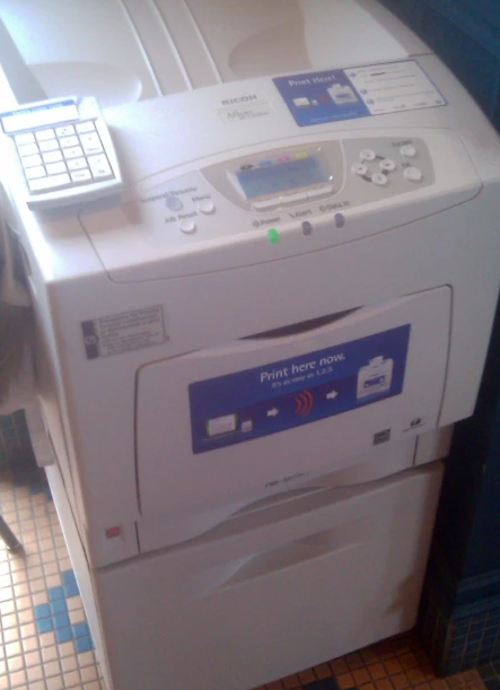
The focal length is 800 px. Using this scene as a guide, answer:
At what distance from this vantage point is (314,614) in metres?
1.11

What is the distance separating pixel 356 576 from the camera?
1.09 meters

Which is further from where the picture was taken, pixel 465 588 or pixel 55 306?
pixel 465 588

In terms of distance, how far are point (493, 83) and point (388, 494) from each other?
0.51 m

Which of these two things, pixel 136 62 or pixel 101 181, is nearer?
pixel 101 181

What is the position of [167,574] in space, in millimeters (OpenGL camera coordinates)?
(-95, -265, -935)

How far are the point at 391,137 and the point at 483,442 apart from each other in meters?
0.42

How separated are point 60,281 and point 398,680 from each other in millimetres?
913

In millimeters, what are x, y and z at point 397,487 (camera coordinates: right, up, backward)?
(186, -179, -1018)

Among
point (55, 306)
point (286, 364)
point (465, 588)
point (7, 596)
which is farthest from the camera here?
point (7, 596)

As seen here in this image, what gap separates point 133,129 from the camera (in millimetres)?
722

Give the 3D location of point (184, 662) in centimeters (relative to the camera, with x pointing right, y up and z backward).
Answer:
(-9, -41, -105)

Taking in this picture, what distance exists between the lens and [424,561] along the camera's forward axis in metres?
1.15

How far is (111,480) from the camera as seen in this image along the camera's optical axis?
77 cm

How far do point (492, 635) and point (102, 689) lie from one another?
1.95ft

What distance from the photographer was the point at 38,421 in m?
1.09

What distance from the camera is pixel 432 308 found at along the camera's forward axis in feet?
2.63

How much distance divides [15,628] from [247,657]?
43 cm

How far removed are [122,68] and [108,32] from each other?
69 mm

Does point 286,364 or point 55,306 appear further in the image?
point 286,364

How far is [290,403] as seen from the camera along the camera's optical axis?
0.81 metres

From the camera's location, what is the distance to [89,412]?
710 mm

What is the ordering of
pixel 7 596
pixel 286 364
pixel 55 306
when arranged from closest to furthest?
pixel 55 306
pixel 286 364
pixel 7 596
